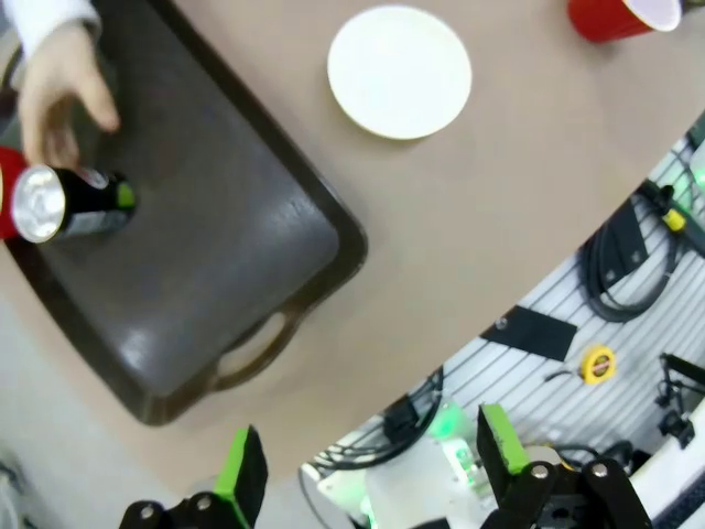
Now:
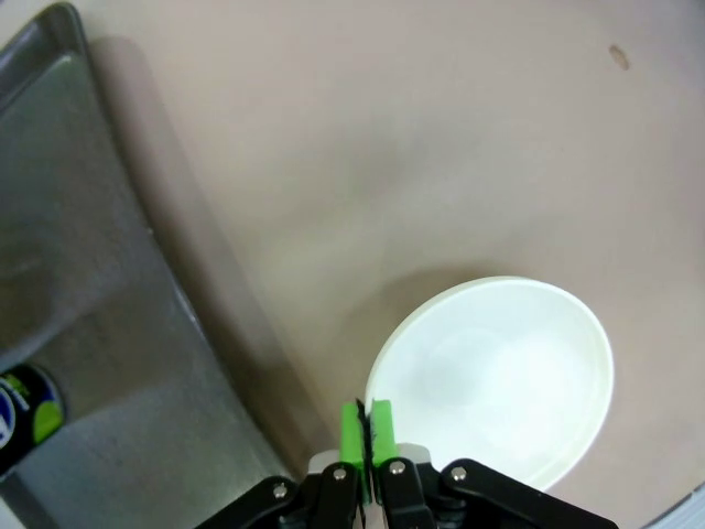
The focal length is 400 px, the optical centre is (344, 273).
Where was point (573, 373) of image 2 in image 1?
[425, 65]
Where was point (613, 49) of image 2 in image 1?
out of view
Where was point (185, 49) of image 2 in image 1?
out of view
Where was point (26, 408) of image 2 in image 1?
[109, 180]
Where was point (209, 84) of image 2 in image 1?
out of view
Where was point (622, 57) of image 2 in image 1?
out of view
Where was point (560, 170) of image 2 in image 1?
out of view
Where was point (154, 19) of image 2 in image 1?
out of view
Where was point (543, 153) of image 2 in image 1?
out of view
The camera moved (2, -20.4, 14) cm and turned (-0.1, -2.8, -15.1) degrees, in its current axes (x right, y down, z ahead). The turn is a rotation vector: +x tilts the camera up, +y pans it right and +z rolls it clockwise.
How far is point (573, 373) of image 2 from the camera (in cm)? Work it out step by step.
In image 1: (425, 65)
Lens distortion: too large to triangulate
Depth by eye ≈ 16.8 cm
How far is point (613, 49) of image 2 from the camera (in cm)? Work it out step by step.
In image 1: out of view, so can't triangulate
Depth by eye ≈ 17.3 cm
